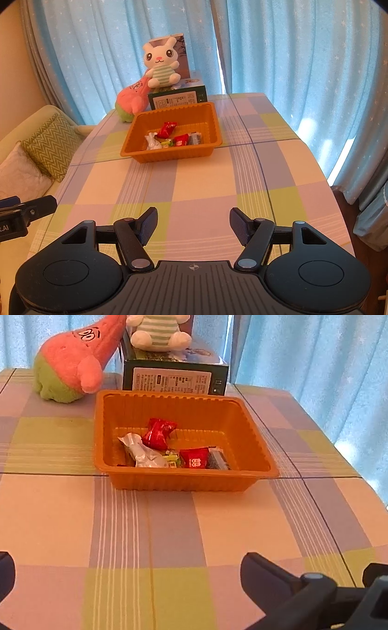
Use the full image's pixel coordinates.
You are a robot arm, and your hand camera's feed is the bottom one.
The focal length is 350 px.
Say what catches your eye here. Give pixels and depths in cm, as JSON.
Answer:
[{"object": "wrapped snacks", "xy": [174, 456], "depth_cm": 55.0}]

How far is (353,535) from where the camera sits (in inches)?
20.78

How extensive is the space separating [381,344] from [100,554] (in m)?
0.97

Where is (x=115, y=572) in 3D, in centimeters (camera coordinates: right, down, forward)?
(-9.1, 12.0, 39.6)

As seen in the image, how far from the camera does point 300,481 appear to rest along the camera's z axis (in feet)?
2.02

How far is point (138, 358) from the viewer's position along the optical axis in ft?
2.00

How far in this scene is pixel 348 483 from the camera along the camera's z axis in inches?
25.27

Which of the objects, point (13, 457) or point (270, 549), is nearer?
point (270, 549)

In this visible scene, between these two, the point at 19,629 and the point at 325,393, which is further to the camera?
the point at 325,393

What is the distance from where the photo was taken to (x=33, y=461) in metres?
0.52

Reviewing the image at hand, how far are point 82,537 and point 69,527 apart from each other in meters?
0.02

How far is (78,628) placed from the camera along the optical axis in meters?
0.33

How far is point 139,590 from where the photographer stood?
0.38 meters

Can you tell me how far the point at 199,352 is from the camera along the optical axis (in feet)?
2.28

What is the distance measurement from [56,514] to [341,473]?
53.9 centimetres

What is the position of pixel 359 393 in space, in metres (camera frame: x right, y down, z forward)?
(0.535, -0.242, 0.992)

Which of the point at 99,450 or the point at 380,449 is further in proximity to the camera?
the point at 380,449

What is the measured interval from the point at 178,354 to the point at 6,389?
395 millimetres
